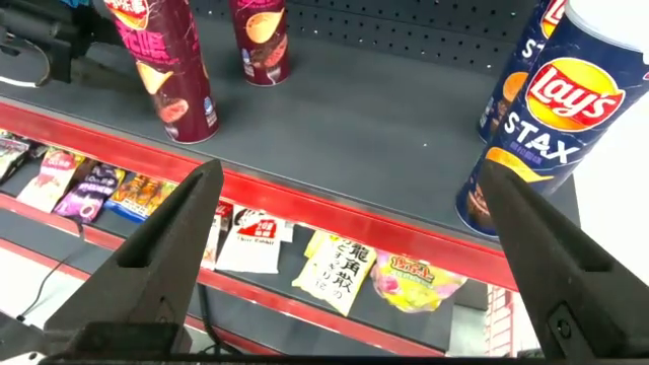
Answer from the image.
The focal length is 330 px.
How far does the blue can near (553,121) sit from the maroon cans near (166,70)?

315 mm

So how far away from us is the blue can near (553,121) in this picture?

212 mm

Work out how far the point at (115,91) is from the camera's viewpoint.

465 mm

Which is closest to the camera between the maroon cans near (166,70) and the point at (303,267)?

the maroon cans near (166,70)

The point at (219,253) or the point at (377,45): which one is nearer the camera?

the point at (377,45)

